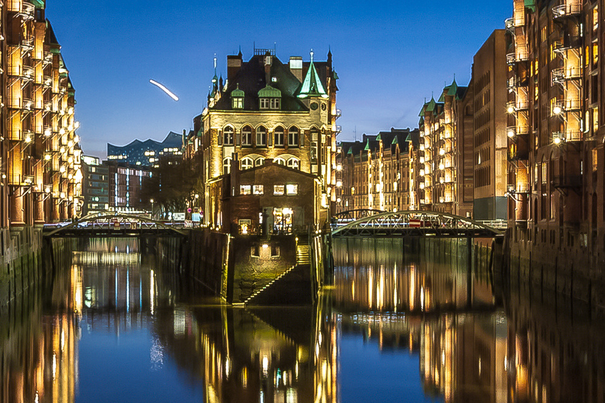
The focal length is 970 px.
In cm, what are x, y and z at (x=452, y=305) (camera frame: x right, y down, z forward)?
(930, 647, 6039)

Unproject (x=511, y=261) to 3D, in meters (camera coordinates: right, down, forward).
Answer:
(16.48, 4.78, 77.15)

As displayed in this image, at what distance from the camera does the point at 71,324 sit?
49.7 meters

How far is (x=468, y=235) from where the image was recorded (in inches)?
3008

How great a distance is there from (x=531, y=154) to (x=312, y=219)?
58.2 ft

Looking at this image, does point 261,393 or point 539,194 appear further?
point 539,194

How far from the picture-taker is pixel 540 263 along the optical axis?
219 feet

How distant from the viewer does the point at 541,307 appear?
5611 centimetres

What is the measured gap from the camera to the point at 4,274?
54489 millimetres

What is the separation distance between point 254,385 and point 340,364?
5844mm

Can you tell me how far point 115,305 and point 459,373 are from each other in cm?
2925

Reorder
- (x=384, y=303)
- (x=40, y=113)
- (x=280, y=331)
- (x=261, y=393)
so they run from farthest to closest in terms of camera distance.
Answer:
(x=40, y=113) > (x=384, y=303) > (x=280, y=331) > (x=261, y=393)

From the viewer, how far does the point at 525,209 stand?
238ft

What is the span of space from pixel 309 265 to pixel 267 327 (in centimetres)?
941

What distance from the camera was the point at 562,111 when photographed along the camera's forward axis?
61670 millimetres

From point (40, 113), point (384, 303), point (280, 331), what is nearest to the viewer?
point (280, 331)

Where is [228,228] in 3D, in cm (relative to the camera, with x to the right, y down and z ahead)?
(-480, 176, 6221)

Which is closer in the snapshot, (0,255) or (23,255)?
(0,255)

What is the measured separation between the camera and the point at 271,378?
1384 inches

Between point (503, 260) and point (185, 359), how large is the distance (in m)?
43.8

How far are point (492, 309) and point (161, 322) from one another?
65.2 ft

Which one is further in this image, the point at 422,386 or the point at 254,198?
the point at 254,198

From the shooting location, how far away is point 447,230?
78623 millimetres
